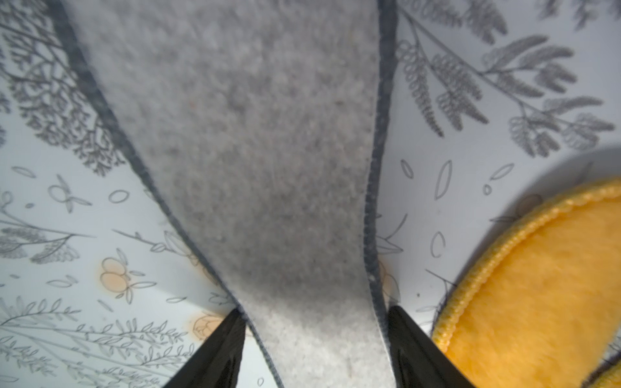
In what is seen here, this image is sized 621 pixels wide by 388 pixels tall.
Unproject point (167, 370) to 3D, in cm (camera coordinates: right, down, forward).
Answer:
(-7.2, 8.2, 10.7)

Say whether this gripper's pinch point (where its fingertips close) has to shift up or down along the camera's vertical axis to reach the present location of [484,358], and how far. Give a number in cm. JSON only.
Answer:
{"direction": "down", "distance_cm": 1.7}

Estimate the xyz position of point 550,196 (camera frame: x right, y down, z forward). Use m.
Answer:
(0.085, 0.001, 0.078)

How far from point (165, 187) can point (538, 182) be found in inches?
4.92

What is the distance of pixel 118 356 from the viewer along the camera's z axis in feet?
0.338

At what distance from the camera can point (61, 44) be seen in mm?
57

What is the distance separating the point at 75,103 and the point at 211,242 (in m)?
0.055

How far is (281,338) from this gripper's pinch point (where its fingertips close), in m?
0.018

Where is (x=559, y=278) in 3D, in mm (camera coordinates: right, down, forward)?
(91, 30, 81)

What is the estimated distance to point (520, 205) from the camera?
3.10 inches

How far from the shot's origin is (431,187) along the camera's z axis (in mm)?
76

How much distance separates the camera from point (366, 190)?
75 mm

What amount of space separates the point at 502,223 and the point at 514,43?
5.6 centimetres

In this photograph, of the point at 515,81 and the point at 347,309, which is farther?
the point at 347,309

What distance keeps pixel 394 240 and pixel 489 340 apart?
0.062m

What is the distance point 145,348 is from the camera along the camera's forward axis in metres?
0.101

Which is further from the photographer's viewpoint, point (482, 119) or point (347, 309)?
point (347, 309)

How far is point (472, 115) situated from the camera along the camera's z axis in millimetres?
67

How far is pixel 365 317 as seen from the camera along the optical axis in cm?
9.5

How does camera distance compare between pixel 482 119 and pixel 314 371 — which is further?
pixel 314 371

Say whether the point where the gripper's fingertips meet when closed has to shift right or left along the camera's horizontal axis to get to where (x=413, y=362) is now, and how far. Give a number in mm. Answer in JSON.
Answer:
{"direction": "right", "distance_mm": 29}

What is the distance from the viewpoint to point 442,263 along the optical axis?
8.7cm

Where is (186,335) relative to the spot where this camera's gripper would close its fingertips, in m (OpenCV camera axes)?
(-0.058, 0.010, 0.004)

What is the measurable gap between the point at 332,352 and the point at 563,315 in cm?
9.6

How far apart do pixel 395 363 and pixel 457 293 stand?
0.037 metres
